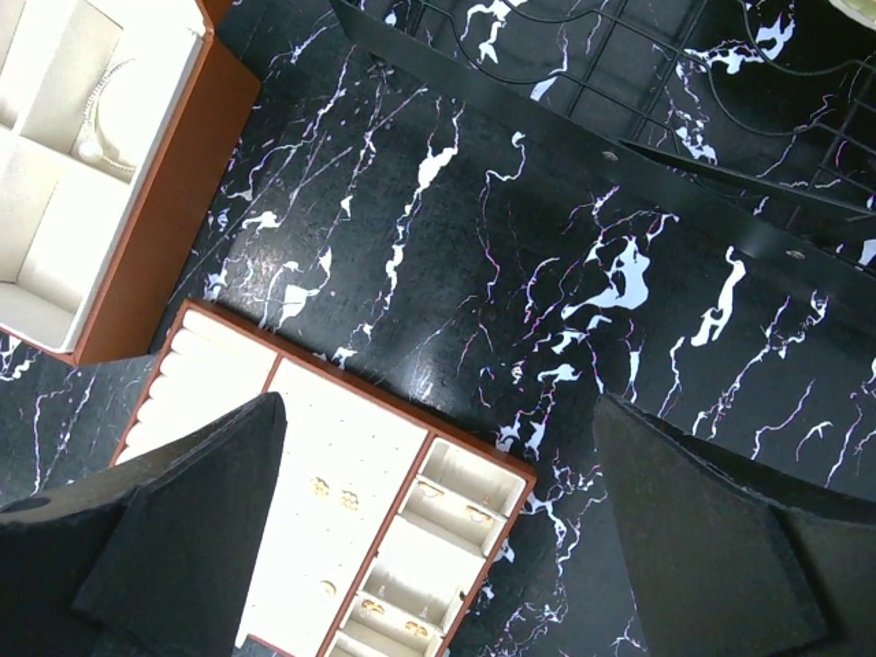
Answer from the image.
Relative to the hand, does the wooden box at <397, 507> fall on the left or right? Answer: left
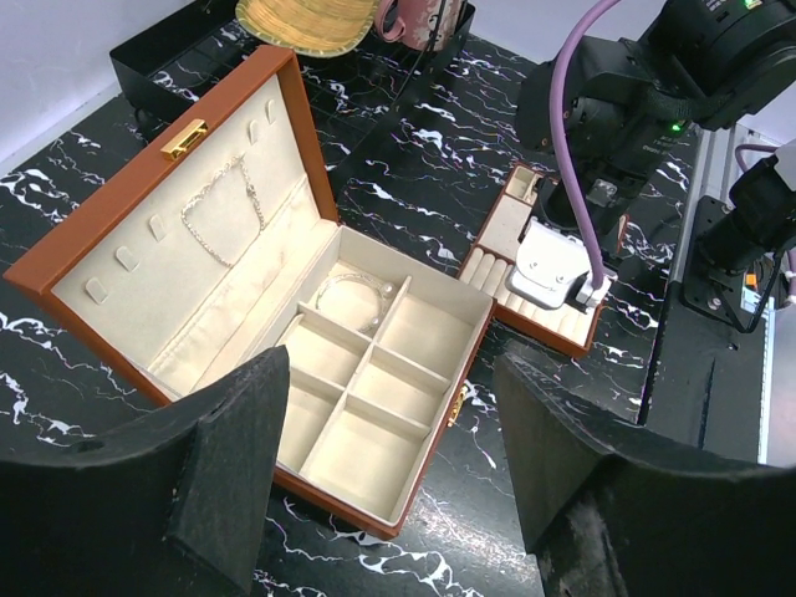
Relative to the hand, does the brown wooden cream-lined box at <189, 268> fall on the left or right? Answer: left
